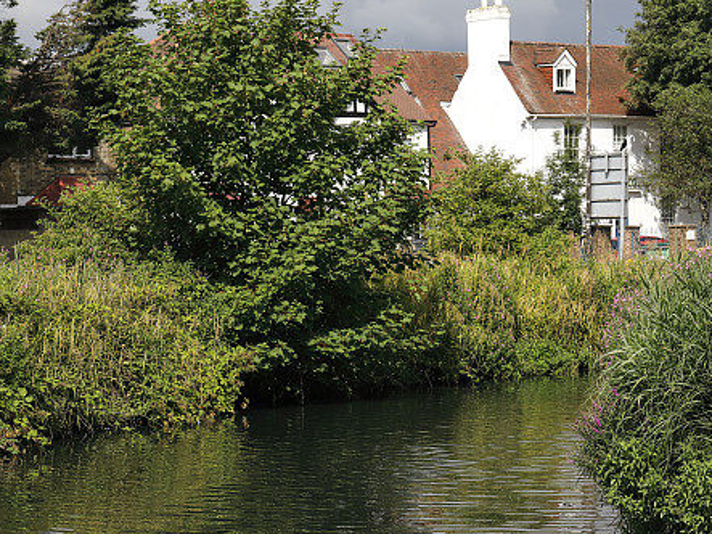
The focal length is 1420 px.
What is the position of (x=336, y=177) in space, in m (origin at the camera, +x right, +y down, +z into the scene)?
(-0.36, -1.71, 27.32)

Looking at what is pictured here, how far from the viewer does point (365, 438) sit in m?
22.7

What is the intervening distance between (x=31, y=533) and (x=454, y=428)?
10.2 meters

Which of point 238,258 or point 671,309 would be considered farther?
point 238,258

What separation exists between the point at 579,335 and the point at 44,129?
27079 millimetres

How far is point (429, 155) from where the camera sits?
28.4m

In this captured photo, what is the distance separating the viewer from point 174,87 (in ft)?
87.3

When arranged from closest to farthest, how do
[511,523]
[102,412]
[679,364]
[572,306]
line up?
[679,364]
[511,523]
[102,412]
[572,306]

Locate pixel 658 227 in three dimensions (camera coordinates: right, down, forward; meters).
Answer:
(15.73, -2.07, 73.21)

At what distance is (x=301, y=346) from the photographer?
91.8ft

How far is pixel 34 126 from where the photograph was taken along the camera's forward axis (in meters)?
54.9

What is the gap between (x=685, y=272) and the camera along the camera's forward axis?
1244 centimetres

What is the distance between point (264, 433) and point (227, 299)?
3.91 metres

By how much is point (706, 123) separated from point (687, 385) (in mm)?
56168

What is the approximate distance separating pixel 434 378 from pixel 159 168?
882cm

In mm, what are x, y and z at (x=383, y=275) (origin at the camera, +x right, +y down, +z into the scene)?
(596, 193, 30883)

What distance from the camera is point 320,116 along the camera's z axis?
27.3 m

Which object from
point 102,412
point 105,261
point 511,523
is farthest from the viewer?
point 105,261

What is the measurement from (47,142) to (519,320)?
1104 inches

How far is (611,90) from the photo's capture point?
75084mm

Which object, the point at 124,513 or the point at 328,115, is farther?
the point at 328,115

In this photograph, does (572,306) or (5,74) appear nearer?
(572,306)

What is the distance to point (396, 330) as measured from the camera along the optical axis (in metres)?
29.1
